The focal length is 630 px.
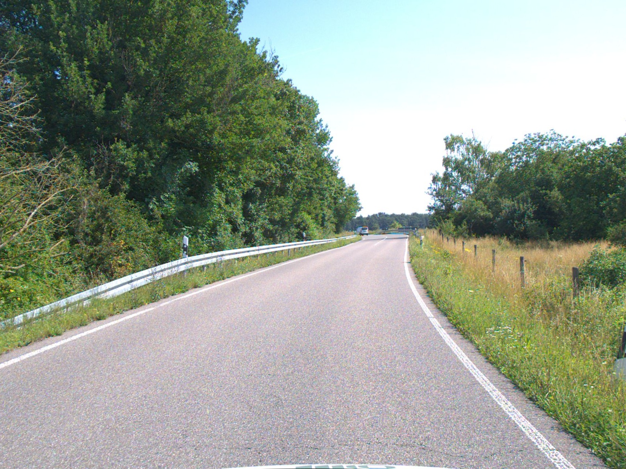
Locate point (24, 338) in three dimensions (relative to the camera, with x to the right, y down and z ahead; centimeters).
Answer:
(-376, 129, 823)

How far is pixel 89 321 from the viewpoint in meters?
10.1

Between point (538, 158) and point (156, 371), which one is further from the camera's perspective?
point (538, 158)

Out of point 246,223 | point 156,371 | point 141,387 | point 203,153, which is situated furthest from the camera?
point 246,223

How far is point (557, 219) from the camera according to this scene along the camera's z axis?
65.7 metres

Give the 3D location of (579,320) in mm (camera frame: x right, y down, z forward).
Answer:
(4180, 1288, 9913)

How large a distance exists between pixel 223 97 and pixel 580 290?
1382 centimetres

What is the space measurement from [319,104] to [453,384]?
131ft

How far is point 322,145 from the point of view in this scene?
49.9 meters

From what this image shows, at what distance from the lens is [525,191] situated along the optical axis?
72.7 metres

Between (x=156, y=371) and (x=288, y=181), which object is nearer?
(x=156, y=371)

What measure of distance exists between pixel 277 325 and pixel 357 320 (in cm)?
145

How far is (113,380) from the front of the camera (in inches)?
250

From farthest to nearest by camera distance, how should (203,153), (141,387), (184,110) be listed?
(203,153) → (184,110) → (141,387)

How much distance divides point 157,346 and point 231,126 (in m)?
16.5

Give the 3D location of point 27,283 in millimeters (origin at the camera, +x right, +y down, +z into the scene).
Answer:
(-5759, 954, 12737)

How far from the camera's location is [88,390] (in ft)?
19.8

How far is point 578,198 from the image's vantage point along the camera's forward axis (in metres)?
53.0

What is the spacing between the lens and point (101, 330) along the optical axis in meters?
9.43

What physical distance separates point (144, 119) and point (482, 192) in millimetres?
60613

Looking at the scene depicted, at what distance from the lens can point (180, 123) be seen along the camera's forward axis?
20660mm

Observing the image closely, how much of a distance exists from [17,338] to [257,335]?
10.3 feet

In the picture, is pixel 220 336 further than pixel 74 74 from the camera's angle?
No
